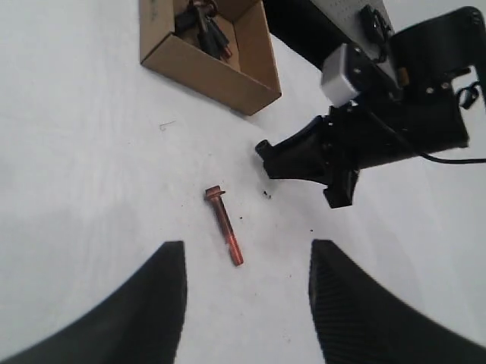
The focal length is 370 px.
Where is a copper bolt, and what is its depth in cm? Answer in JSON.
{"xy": [213, 193], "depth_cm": 33.0}
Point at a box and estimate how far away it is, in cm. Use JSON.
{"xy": [244, 83], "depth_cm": 38.4}
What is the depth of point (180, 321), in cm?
11.0
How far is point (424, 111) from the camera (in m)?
0.281
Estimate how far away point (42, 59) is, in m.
0.273
